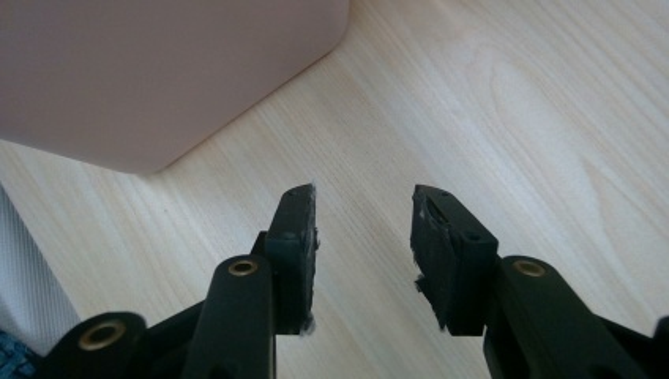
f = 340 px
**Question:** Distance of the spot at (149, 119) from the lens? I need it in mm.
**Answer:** ~138 millimetres

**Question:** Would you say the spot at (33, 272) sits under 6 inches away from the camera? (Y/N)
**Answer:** N

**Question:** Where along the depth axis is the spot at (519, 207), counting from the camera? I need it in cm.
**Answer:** ~17.6 centimetres

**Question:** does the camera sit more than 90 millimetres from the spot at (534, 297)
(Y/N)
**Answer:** N

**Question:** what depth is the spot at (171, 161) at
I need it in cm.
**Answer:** ~18.0 centimetres

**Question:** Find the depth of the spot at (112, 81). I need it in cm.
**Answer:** ~11.0 centimetres

